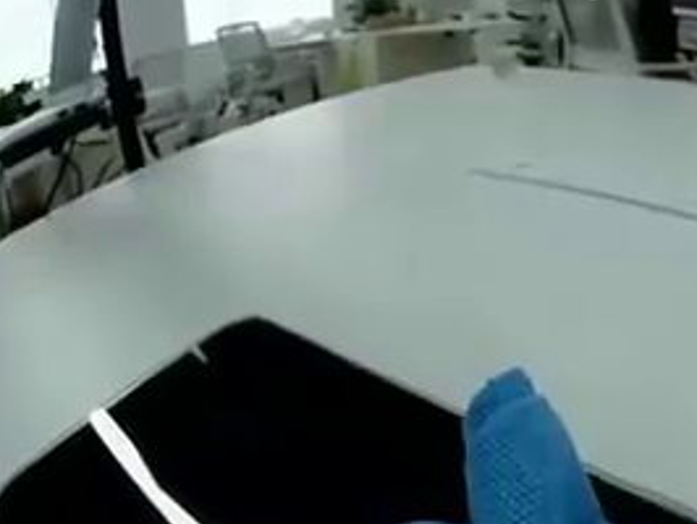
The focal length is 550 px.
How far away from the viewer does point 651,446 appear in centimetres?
15.0

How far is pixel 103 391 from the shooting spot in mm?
246

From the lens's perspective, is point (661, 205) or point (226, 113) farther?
point (226, 113)

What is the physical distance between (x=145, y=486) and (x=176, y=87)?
500.1 cm

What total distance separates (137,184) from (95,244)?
180mm

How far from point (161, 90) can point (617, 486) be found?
506.9 centimetres

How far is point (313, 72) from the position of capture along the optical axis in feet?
14.294

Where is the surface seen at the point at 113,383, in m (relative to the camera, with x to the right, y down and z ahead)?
(-0.117, 0.053, 0.249)

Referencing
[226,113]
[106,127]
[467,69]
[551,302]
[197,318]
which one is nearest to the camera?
[551,302]

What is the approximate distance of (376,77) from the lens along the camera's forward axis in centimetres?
365.1

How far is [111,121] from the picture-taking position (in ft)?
2.802

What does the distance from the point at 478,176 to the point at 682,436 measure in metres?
0.289

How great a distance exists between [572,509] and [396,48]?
388.6cm

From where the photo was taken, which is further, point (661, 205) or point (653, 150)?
point (653, 150)

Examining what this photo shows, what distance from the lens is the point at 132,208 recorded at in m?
0.531

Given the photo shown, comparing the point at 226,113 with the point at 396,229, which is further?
the point at 226,113

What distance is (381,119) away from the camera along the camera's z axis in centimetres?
67.5

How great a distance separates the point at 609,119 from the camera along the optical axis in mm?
556

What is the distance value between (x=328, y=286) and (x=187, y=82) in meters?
4.949

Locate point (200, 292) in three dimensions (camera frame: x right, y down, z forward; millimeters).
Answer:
(-88, 15, 318)

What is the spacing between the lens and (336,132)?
0.644m

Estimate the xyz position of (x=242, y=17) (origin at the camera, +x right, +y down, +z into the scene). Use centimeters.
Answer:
(-112.8, -231.4, 486.5)

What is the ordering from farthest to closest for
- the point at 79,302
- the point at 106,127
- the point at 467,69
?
the point at 467,69 → the point at 106,127 → the point at 79,302
